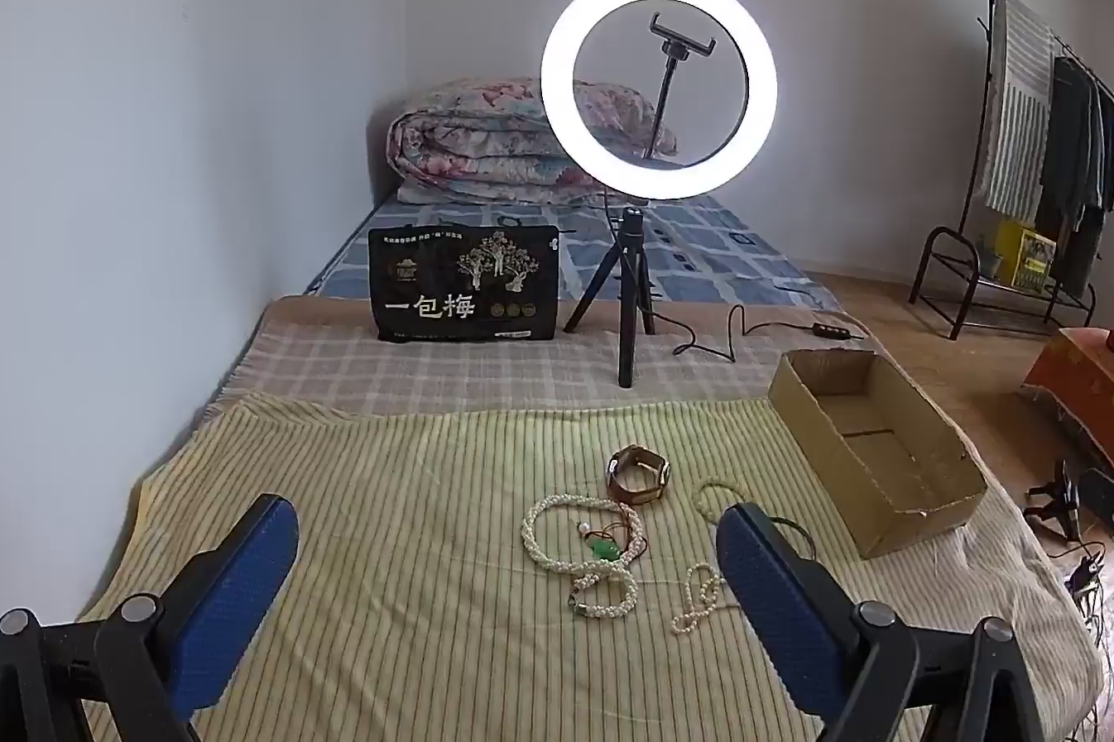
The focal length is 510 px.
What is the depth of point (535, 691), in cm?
28.1
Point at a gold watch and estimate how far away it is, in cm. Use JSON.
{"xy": [637, 475], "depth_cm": 45.3}
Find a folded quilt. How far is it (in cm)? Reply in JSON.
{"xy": [484, 146], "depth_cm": 119.5}
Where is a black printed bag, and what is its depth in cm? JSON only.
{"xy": [463, 283], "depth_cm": 62.4}
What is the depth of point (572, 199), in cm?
127.6
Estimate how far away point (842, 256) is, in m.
1.818
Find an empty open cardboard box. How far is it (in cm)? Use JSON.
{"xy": [877, 448], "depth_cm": 45.9}
